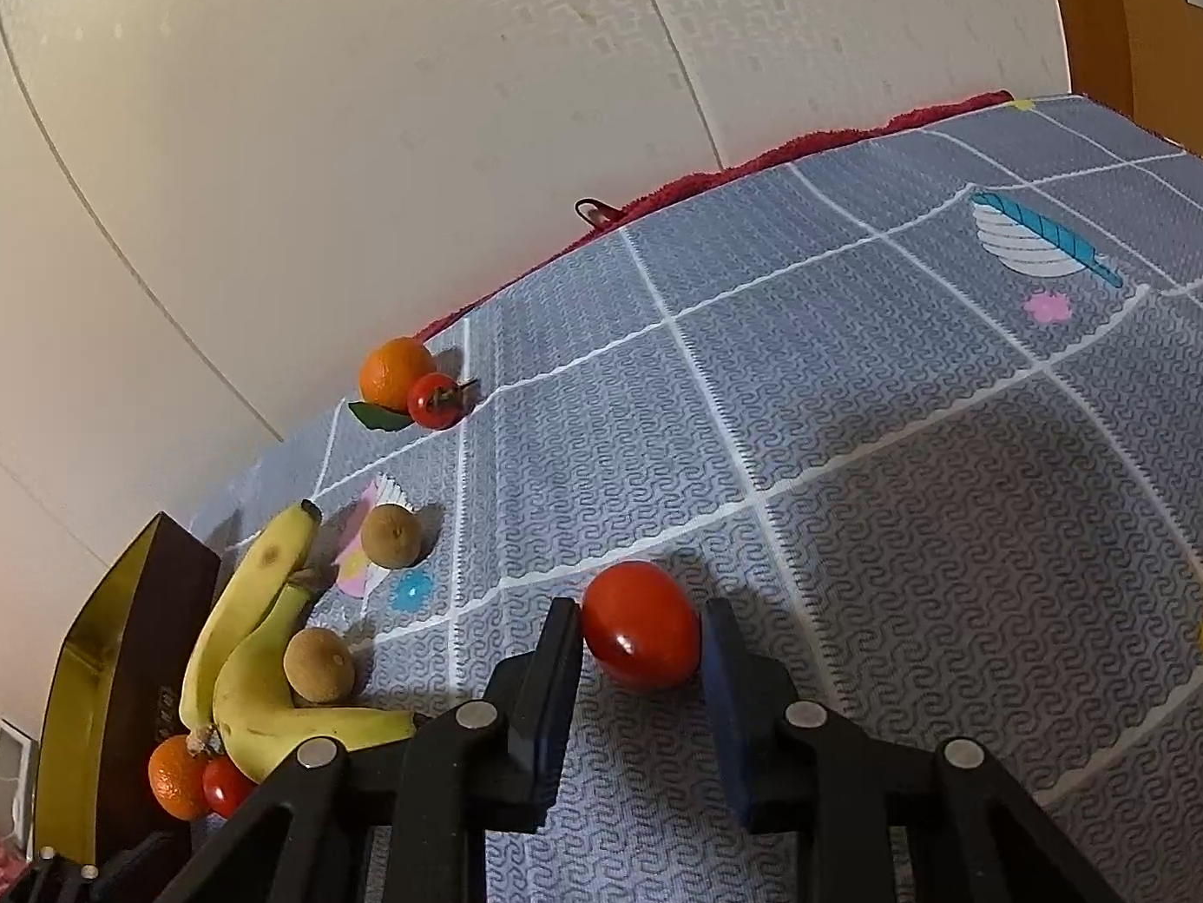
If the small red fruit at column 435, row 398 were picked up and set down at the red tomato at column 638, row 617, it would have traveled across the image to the right.
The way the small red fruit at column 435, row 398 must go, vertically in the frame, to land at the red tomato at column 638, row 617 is down.
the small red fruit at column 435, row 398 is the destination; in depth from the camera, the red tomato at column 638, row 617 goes farther
